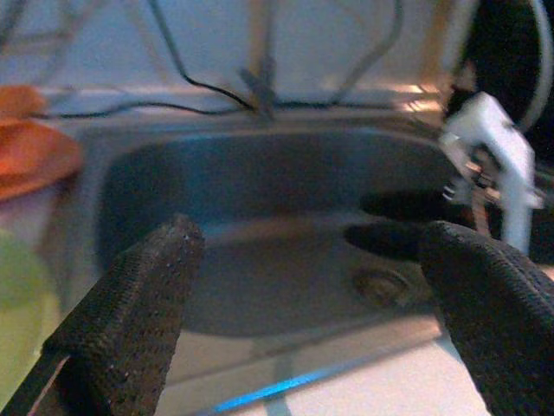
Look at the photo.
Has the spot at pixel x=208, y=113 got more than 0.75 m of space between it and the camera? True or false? false
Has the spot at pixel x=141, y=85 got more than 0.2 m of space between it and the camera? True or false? true
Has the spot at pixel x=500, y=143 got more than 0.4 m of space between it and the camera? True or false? false
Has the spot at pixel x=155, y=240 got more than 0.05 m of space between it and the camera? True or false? true
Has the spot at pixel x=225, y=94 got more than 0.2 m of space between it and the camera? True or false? true
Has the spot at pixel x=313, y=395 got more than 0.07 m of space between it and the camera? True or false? true
